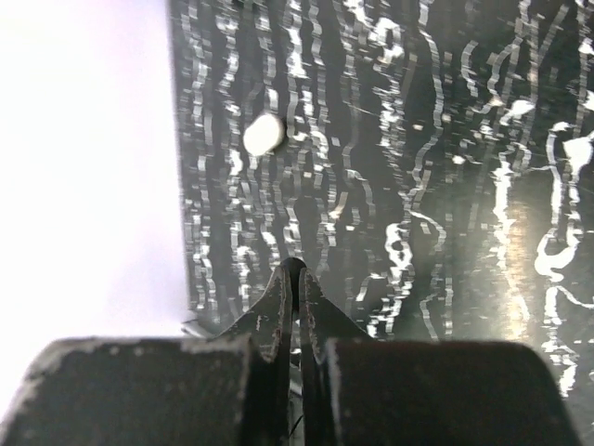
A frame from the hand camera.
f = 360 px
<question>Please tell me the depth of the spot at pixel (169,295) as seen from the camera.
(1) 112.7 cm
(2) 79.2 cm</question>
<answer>2</answer>
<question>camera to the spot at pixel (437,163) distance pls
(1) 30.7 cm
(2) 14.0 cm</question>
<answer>1</answer>
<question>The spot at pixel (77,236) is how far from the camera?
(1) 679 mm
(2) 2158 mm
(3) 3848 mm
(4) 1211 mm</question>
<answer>1</answer>
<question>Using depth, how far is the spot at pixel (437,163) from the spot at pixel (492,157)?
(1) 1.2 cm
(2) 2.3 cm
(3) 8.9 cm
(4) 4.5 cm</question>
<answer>4</answer>
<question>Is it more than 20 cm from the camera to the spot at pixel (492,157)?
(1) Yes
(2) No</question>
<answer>1</answer>
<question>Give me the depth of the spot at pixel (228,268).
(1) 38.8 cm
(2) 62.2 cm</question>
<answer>2</answer>
